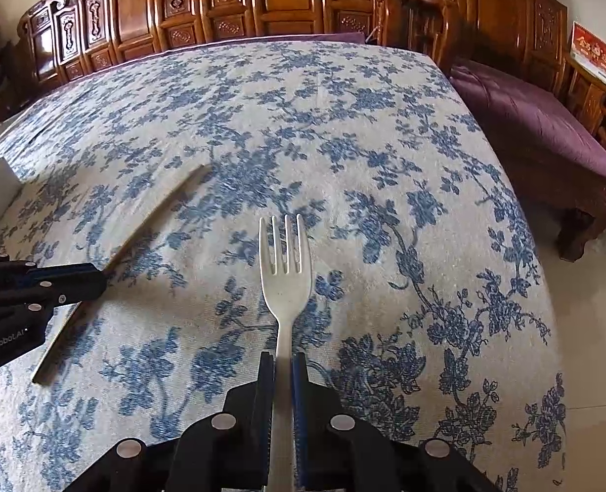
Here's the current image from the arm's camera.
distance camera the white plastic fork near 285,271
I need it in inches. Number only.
5.9
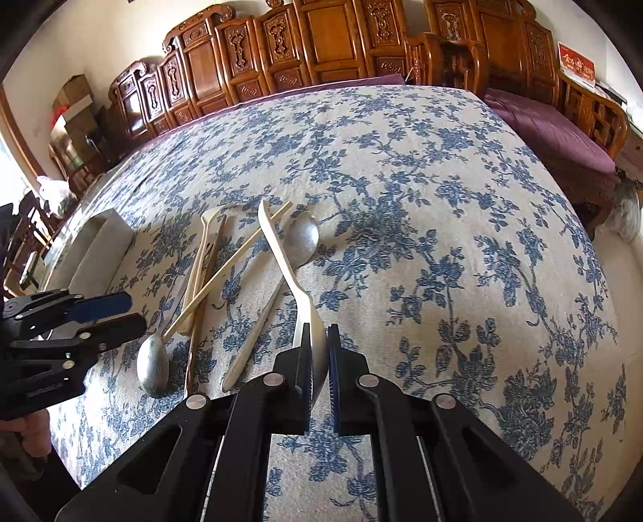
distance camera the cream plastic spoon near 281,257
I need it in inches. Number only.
6.5
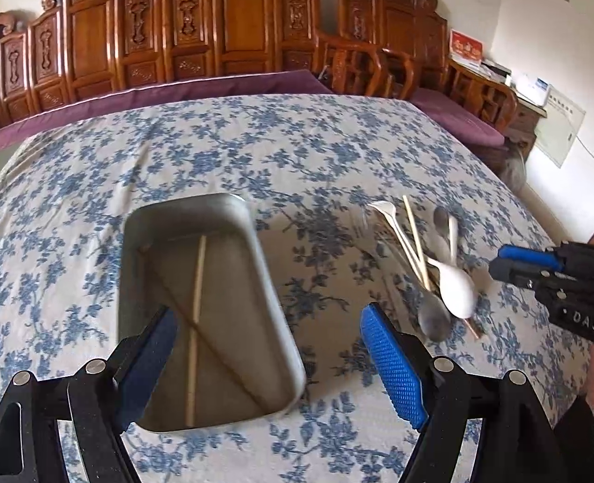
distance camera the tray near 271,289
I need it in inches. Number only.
8.8
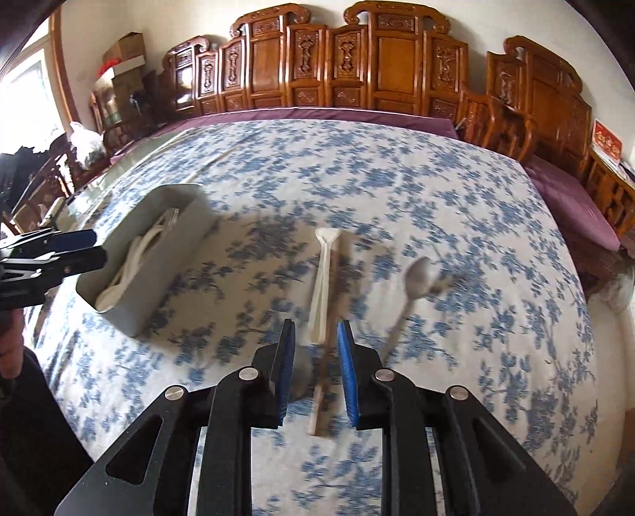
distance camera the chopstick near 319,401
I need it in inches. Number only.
6.7
